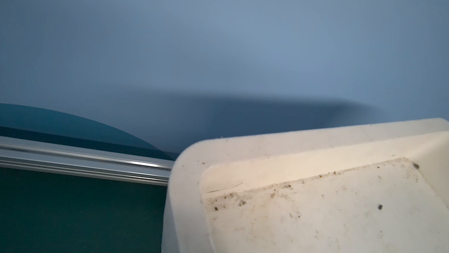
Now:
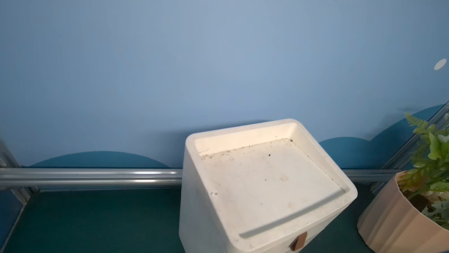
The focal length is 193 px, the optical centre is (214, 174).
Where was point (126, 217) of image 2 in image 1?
[78, 225]
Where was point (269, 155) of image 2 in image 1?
[380, 207]
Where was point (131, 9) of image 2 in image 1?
out of view
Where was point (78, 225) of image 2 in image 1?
out of view
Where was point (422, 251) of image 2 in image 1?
out of view
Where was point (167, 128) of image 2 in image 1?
[155, 85]
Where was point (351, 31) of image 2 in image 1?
out of view
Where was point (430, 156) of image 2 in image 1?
out of view
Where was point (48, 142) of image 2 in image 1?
out of view
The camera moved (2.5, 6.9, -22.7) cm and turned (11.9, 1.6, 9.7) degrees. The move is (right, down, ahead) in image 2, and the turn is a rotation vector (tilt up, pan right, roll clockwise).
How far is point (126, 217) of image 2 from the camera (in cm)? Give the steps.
Match in image 1: (78, 225)
Lens distortion: small
Without the rotation = (78, 225) rotated by (-11.9, -1.6, -9.7) degrees = (71, 299)
Shift in y = 299 - 217 = 82 px
Pixels from centre = 299 - 174 = 125 px
Depth = (focal length * move down - pixels from centre * move ahead) / shift = (193 * 6.9 - 125 * (-22.7)) / 82 = (1331.7 - (-2837.5)) / 82 = 4169.2 / 82 = 50.8 cm
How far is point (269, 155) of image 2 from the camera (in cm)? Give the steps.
Match in image 1: (380, 207)
Lens distortion: small
Without the rotation = (380, 207) rotated by (-11.9, -1.6, -9.7) degrees = (384, 219)
Shift in x = 384 - 269 = 115 px
Pixels from centre = 384 - 214 = 170 px
Depth = (focal length * move right - pixels from centre * move ahead) / shift = (193 * 2.5 - 170 * (-22.7)) / 115 = (482.5 - (-3859)) / 115 = 4341.5 / 115 = 37.8 cm
